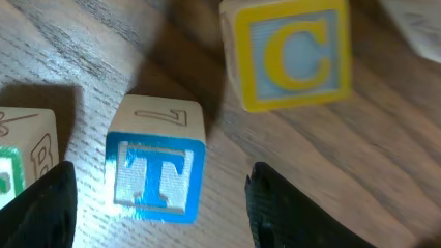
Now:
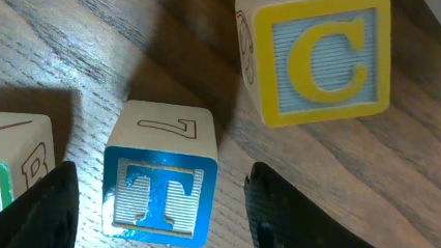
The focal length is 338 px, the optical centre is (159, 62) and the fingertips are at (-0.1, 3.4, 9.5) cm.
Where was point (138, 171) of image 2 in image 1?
[136, 154]
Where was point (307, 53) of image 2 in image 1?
[280, 48]
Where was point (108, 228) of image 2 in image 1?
[108, 209]
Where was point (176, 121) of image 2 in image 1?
[168, 111]
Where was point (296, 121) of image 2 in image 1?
[272, 107]
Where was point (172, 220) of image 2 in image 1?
[166, 198]
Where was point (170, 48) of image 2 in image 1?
[163, 47]
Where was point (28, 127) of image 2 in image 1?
[35, 119]
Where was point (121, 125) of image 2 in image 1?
[120, 114]
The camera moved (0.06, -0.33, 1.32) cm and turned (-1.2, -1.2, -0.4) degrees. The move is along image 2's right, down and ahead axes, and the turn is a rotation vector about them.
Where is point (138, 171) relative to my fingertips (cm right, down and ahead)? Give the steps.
Match in image 1: (136, 154)
Lens distortion: small
Without the rotation = (136, 154) rotated by (1.2, 1.2, 0.4) degrees = (143, 146)
Shift in y = 146 - 171 = -25 px
Pixels from centre = 146 - 62 = 84 px
Depth = (focal length × move down - pixels from centre × move ahead) / shift = (338 × (-0.33) - 84 × 1.32) / (-25) = (-111.54 - 110.88) / (-25) = -222.42 / (-25) = 8.9 cm
Right of the camera = (x - centre x) × depth / focal length = (138 - 159) × 8.9 / 338 = -0.6 cm
Down from the camera = (y - centre y) × depth / focal length = (171 - 62) × 8.9 / 338 = 2.9 cm
Offset = (right, down, depth) - fingertips = (-0.6, 2.9, 8.9) - (-0.1, 3.4, 9.5) = (-0.5, -0.5, -0.6) cm
Between the fingers? yes
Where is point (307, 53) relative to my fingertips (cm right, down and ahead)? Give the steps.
Match in image 1: (280, 48)
Lens distortion: small
Without the rotation = (280, 48) rotated by (1.2, 1.2, 0.4) degrees = (288, 42)
Shift in x = 288 - 307 = -19 px
Pixels from centre = 288 - 159 = 129 px
Depth = (focal length × move right - pixels from centre × move ahead) / shift = (338 × 0.06 - 129 × 1.32) / (-19) = (20.28 - 170.28) / (-19) = -150 / (-19) = 7.9 cm
Right of the camera = (x - centre x) × depth / focal length = (307 - 159) × 7.9 / 338 = 3.5 cm
Down from the camera = (y - centre y) × depth / focal length = (53 - 62) × 7.9 / 338 = -0.2 cm
Offset = (right, down, depth) - fingertips = (3.5, -0.2, 7.9) - (-0.1, 3.4, 9.5) = (3.6, -3.6, -1.6) cm
Between the fingers? no
